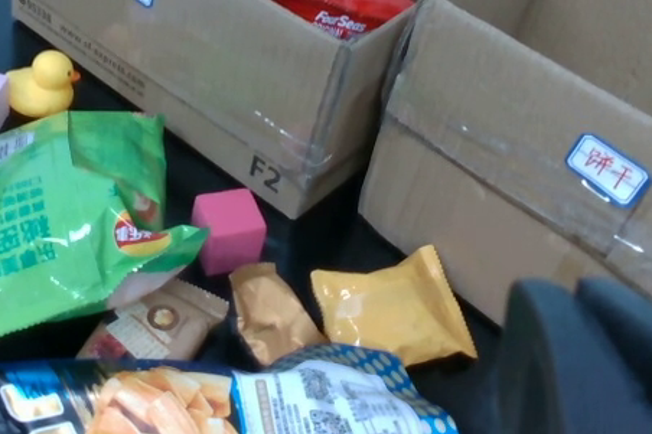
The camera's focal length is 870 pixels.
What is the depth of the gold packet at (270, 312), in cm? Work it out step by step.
Actual span ≈ 3.9 cm
Edge pixels: (240, 334), (295, 296)
Span in the image = √((295 - 240)² + (334 - 296)²) = 67 px
Depth = focal length · actual span / span in the image = 870 · 3.9 / 67 = 50.6 cm
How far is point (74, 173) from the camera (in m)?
0.478
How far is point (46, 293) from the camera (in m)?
0.440
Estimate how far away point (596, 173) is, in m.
0.452
